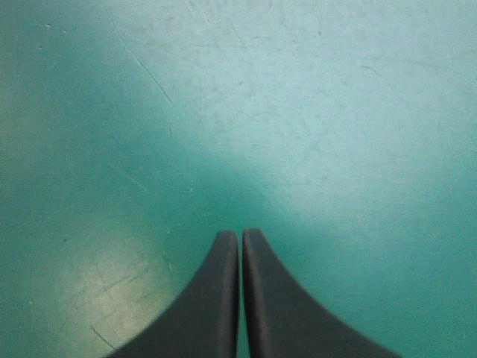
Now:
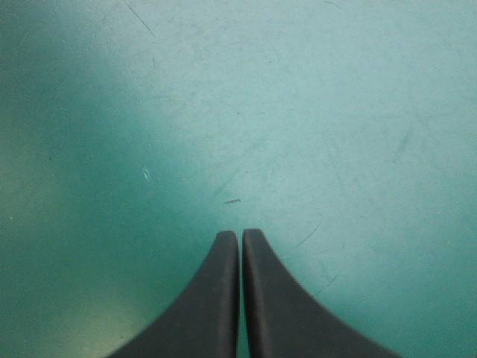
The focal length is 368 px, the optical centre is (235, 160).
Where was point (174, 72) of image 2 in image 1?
[195, 148]
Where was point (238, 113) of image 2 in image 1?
[263, 197]
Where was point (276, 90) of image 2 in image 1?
[305, 173]
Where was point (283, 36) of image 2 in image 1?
[314, 110]
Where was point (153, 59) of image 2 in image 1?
[172, 131]
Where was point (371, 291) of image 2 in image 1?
out of view
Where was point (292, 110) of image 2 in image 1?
[321, 196]
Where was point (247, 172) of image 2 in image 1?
hidden
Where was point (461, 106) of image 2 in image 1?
out of view
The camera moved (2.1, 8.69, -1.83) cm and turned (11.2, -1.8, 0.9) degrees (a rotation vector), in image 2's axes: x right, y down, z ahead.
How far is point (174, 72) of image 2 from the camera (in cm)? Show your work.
In image 1: (195, 148)
Lens distortion: small
Corrected for the turn = (195, 148) rotated by (-11.2, 1.8, -0.9) degrees = (207, 221)
Parallax in y = 221 - 72 = 149 px
Pixels from centre = 221 - 160 = 61 px
Depth = (focal length * move down - pixels from centre * move ahead) / parallax = (368 * 8.69 - 61 * (-1.83)) / 149 = (3197.92 - (-111.63)) / 149 = 3309.55 / 149 = 22.2 cm
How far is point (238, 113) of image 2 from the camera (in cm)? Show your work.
In image 1: (263, 197)
Lens distortion: small
Corrected for the turn = (263, 197) rotated by (-11.2, 1.8, -0.9) degrees = (277, 272)
Parallax in y = 272 - 113 = 159 px
Pixels from centre = 272 - 160 = 112 px
Depth = (focal length * move down - pixels from centre * move ahead) / parallax = (368 * 8.69 - 112 * (-1.83)) / 159 = (3197.92 - (-204.96)) / 159 = 3402.88 / 159 = 21.4 cm
